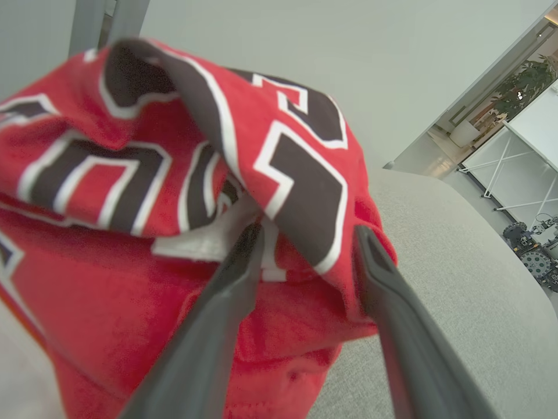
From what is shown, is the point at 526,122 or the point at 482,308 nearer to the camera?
the point at 482,308

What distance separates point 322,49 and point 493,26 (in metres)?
0.548

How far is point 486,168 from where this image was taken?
10.782 ft

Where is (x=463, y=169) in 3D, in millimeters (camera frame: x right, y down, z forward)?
(2229, -487, 3297)

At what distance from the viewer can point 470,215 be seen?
0.653 meters

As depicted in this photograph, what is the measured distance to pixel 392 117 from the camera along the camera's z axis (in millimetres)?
879

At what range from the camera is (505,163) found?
3.138 metres

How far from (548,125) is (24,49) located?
4.215 metres

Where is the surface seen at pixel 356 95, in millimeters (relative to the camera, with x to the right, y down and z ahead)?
(200, -296, 727)

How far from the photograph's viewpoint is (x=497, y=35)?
0.763m

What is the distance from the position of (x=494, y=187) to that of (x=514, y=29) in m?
3.056

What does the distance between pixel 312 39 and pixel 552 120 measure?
3.794 m

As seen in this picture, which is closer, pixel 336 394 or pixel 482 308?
pixel 336 394

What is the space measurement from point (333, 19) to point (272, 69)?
14.9 centimetres

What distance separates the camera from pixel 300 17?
0.504 meters

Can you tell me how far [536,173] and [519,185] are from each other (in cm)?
20.9

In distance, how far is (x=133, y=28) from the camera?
419 millimetres

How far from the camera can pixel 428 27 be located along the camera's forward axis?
25.23 inches

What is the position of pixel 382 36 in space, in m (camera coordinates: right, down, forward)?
(0.229, -0.382, 0.610)

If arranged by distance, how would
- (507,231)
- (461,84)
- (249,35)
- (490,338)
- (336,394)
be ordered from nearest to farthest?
(336,394) → (490,338) → (249,35) → (461,84) → (507,231)

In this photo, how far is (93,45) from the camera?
0.413m

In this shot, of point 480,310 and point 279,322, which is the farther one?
point 480,310

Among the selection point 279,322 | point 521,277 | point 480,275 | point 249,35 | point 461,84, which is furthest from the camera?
point 461,84
